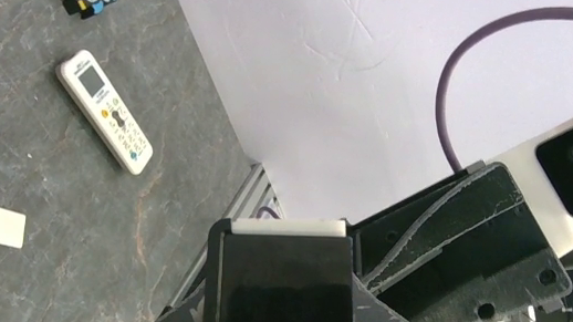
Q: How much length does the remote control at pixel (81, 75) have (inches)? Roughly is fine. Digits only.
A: 5
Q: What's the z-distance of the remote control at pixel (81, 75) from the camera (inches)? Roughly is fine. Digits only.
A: 18
